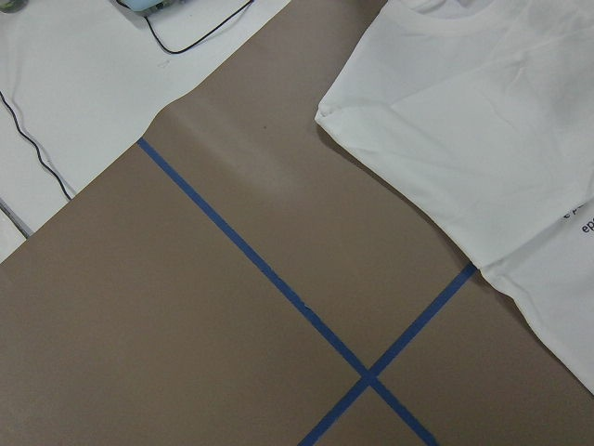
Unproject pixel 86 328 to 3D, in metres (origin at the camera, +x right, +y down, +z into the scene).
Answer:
(-0.237, 0.116, 0.486)

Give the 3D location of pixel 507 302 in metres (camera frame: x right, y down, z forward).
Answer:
(0.204, 0.075, 0.420)

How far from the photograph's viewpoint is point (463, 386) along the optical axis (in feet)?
1.322

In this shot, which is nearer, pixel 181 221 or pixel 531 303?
pixel 531 303

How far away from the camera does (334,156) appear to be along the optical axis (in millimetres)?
502

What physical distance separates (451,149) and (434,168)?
30 millimetres

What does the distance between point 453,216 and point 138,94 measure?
54.3 centimetres

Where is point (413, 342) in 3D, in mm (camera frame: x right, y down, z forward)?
(113, 114, 423)

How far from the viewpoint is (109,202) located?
0.533m

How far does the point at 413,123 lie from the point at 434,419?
31.3 cm

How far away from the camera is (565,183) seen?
1.453ft

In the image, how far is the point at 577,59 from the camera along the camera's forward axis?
1.599 feet

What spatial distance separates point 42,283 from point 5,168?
314 millimetres

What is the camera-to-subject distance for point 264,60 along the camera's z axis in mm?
562

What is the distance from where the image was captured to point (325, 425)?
41.3 cm

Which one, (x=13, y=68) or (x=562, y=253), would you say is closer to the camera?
(x=562, y=253)

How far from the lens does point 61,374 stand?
1.553 ft

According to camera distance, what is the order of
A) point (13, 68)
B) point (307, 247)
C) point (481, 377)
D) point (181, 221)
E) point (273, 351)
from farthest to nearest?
point (13, 68) > point (181, 221) > point (307, 247) > point (273, 351) > point (481, 377)

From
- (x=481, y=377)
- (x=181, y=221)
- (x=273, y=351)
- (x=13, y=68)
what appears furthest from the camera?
(x=13, y=68)

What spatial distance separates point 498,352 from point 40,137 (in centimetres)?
74.6

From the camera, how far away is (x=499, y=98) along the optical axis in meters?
0.488

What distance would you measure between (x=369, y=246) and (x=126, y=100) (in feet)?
1.632
